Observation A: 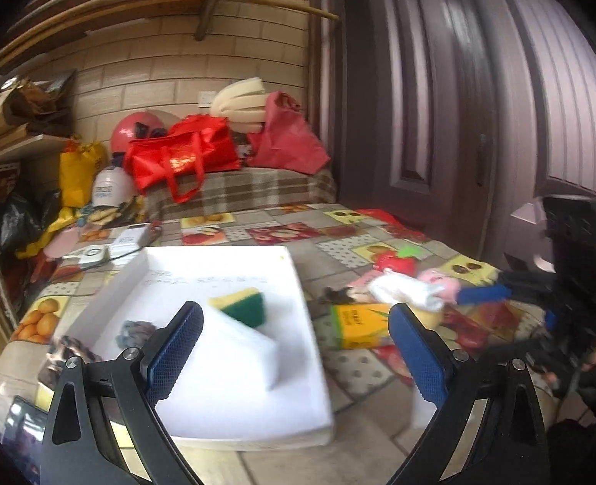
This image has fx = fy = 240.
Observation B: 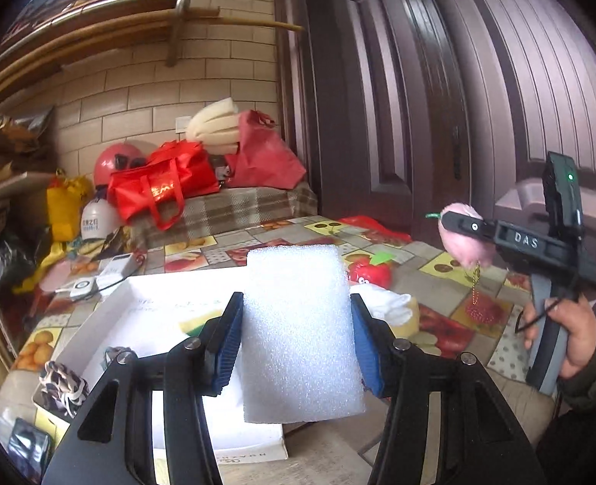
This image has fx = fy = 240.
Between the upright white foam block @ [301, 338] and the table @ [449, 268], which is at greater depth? Given the upright white foam block @ [301, 338] and the table @ [449, 268], the farther one from the lens is the table.
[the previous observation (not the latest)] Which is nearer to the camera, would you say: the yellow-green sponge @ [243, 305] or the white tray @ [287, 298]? Looking at the yellow-green sponge @ [243, 305] and the white tray @ [287, 298], the camera sits closer to the yellow-green sponge.
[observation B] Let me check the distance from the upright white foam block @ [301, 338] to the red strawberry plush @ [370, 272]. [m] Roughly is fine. The real-world distance between the upright white foam block @ [301, 338] and the red strawberry plush @ [370, 272] is approximately 0.27 m.
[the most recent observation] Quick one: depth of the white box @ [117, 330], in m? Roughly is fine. The white box @ [117, 330] is at a depth of 0.26 m.
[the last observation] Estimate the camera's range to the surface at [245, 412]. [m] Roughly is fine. From the lens, the surface at [245, 412] is about 0.08 m away.
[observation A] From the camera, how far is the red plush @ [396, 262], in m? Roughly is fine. Relative to the camera, the red plush @ [396, 262] sits at a depth of 0.34 m.
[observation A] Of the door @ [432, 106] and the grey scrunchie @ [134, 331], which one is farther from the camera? Looking at the grey scrunchie @ [134, 331] and the door @ [432, 106], the one further back is the door.
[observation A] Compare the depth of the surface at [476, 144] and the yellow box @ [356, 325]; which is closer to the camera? Looking at the surface at [476, 144] and the yellow box @ [356, 325], the camera sits closer to the yellow box @ [356, 325].
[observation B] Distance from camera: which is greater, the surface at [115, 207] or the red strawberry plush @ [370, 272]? Of the surface at [115, 207] and the red strawberry plush @ [370, 272], the camera is farther from the surface at [115, 207].
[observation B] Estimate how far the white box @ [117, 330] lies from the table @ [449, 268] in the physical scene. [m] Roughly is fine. Taking depth into account, the table @ [449, 268] and the white box @ [117, 330] are 0.59 m apart.
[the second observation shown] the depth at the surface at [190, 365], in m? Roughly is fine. The distance from the camera to the surface at [190, 365] is 0.06 m.
